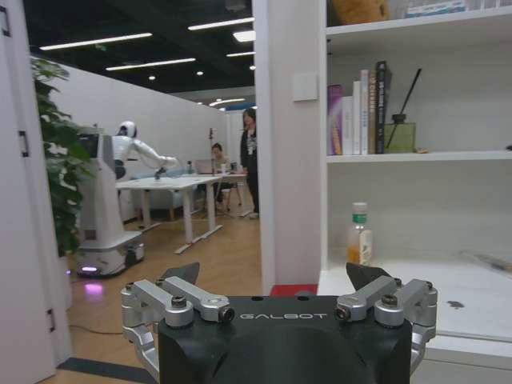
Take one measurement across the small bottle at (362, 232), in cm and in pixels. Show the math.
True span ~ 6.6 cm
Edges: (348, 232), (371, 233)
Span in pixels = sqrt((371 - 348)**2 + (233 - 232)**2) = 23 px
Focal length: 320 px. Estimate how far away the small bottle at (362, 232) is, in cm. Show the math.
Depth = focal length * true span / span in pixels = 320 * 6.6 / 23 = 91.8 cm
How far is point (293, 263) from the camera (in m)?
1.235
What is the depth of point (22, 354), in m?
1.498
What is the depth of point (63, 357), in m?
1.706
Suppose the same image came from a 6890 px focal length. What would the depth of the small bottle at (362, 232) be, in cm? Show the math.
Depth = focal length * true span / span in pixels = 6890 * 6.6 / 23 = 1977.1 cm
